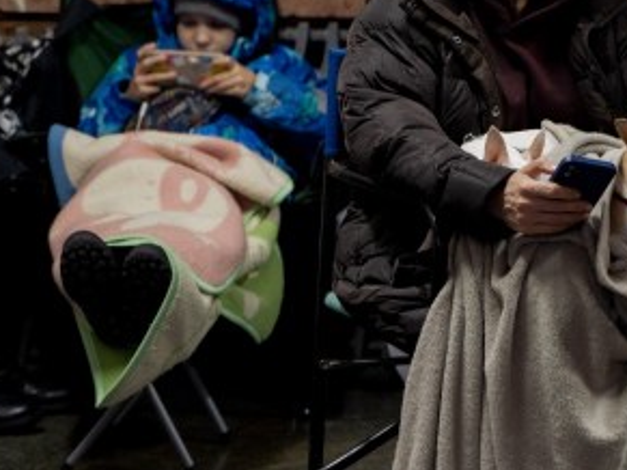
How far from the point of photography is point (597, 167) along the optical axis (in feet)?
10.1

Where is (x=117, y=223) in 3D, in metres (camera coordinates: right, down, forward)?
(-0.42, -0.03, 4.32)

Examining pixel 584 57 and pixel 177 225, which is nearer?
pixel 584 57

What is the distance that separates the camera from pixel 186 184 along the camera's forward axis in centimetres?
442

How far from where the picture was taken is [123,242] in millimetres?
4191

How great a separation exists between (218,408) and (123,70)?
2.79ft

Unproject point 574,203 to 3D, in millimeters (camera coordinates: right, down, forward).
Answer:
(411, -49, 3178)

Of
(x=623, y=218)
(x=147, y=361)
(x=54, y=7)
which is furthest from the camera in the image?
(x=54, y=7)

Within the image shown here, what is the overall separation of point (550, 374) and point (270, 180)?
148cm

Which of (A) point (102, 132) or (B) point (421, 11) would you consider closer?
(B) point (421, 11)

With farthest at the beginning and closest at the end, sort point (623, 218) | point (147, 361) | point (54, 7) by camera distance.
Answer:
1. point (54, 7)
2. point (147, 361)
3. point (623, 218)

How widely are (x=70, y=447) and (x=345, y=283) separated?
1.24m

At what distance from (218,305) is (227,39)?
72cm

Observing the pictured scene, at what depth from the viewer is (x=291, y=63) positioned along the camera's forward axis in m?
4.80

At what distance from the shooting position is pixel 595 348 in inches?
126

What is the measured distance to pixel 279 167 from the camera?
4.69 metres

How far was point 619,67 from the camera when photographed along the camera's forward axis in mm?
3693

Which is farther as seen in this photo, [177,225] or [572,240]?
[177,225]

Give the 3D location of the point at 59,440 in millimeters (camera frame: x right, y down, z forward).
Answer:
(-577, 467, 4638)

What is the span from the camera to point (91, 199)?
441 cm

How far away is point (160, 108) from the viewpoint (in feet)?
15.3

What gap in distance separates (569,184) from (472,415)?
41cm

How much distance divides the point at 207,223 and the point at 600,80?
104 cm
